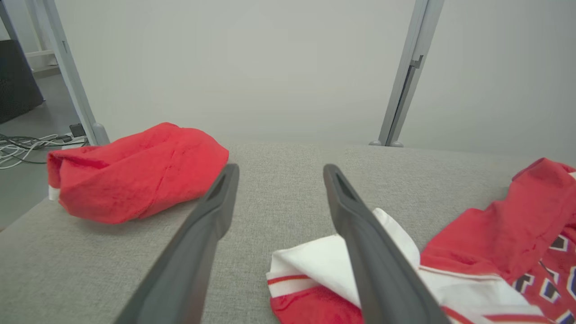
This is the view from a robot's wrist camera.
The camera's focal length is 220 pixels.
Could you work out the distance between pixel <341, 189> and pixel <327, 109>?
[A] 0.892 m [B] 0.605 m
B
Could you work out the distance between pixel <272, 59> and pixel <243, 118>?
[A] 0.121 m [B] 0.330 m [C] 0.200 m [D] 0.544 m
C
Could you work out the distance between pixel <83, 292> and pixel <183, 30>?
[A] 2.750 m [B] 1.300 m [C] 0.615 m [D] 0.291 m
C
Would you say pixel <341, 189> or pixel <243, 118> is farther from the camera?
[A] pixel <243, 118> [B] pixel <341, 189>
A
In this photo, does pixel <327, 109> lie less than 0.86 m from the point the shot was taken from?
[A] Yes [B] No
A
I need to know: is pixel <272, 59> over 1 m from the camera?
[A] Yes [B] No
B
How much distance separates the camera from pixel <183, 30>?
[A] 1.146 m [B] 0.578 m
B
